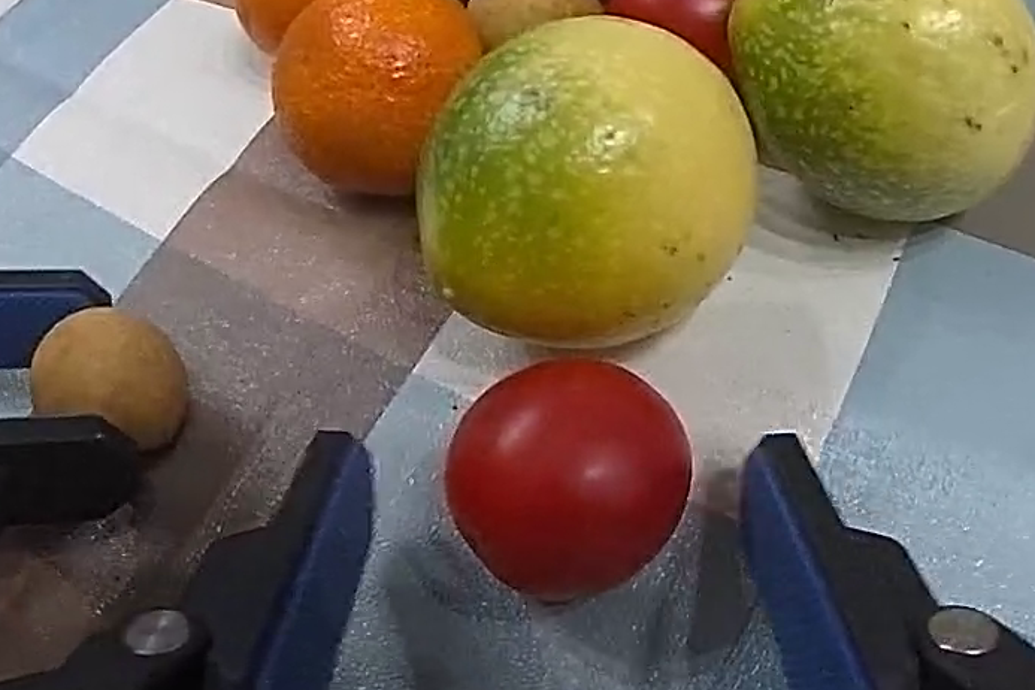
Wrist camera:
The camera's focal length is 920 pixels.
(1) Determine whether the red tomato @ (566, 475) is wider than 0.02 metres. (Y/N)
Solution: Y
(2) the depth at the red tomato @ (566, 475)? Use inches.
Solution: 4.8 inches
